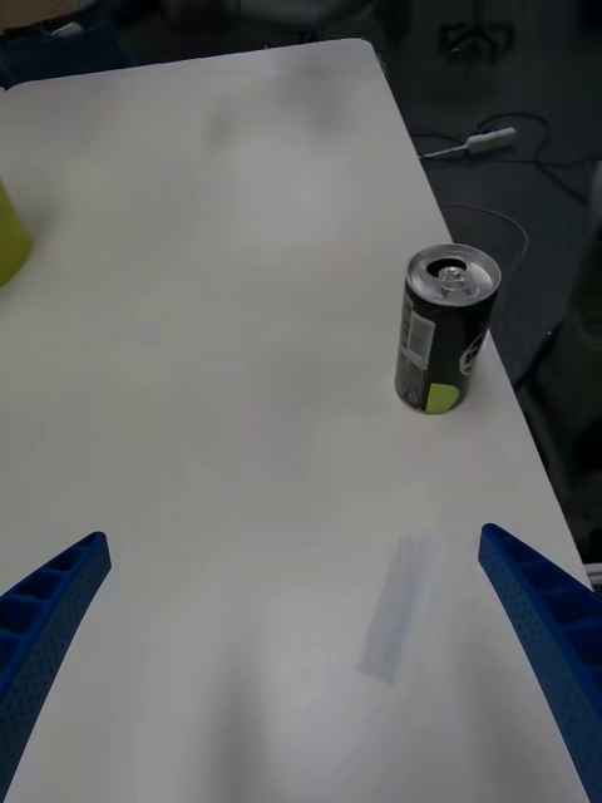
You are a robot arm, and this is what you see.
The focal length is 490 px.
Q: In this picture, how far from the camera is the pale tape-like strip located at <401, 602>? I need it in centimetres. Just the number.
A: 27.4
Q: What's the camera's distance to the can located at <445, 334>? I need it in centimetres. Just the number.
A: 28.1
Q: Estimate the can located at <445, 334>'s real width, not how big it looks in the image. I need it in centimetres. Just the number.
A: 5.0
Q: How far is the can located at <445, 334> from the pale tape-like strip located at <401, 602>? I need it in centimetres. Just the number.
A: 15.3
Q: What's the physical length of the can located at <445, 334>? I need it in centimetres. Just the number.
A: 11.2
